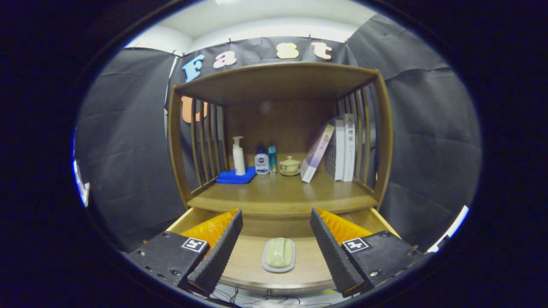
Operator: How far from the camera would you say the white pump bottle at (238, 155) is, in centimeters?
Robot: 56 cm
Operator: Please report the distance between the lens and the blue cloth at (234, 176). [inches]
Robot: 20 in
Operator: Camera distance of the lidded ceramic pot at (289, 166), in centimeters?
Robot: 55 cm
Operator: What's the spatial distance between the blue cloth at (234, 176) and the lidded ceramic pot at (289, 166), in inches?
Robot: 9 in
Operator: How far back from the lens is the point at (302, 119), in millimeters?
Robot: 585 mm
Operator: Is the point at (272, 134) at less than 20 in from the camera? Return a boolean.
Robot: False
